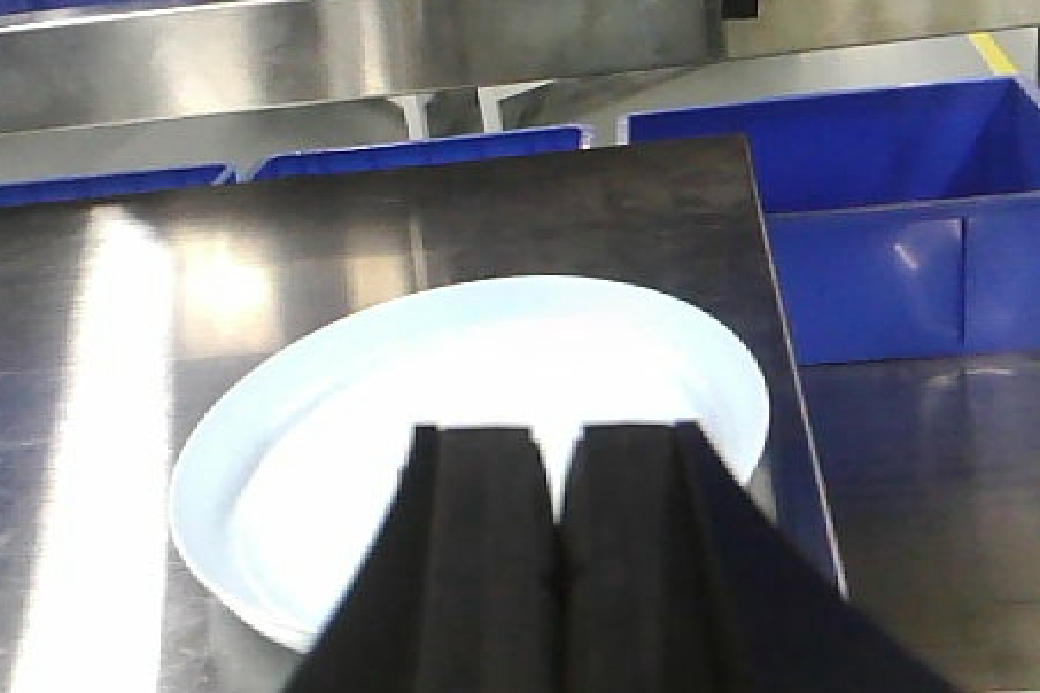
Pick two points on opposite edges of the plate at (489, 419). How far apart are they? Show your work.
Physical size: about 18.1 cm
Edges: (176, 540), (729, 328)
Size in pixels = sqrt((729 - 176)^2 + (540 - 328)^2) = 592 px
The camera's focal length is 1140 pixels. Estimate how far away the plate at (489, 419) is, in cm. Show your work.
Depth = focal length * physical size / size in pixels = 1140 * 18.1 / 592 = 34.9 cm
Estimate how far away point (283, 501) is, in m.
0.352
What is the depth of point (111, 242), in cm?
58.2
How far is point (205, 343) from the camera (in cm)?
46.8
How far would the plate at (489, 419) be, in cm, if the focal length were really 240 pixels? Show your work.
Depth = focal length * physical size / size in pixels = 240 * 18.1 / 592 = 7.3 cm
